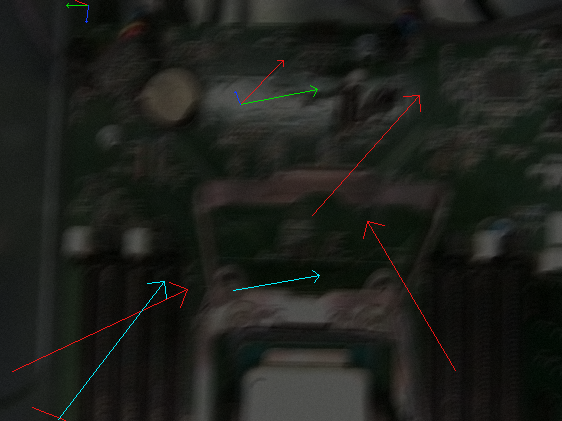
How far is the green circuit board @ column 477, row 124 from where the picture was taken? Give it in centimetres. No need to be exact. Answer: About 17 centimeters
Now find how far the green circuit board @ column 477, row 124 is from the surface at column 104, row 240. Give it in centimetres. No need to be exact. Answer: About 14 centimeters
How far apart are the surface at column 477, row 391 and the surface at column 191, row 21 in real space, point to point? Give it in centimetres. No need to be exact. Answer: About 18 centimeters
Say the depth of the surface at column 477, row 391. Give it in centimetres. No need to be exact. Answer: About 15 centimeters
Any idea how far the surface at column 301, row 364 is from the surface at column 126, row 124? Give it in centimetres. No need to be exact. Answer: About 11 centimeters
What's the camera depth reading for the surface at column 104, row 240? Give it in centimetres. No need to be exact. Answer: About 14 centimeters
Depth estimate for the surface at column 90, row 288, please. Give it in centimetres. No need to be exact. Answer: About 15 centimeters
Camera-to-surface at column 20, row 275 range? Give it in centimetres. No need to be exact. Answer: About 14 centimeters
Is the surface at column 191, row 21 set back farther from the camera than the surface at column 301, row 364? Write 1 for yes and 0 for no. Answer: 1
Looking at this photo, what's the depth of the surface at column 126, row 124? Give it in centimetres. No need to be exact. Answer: About 16 centimeters
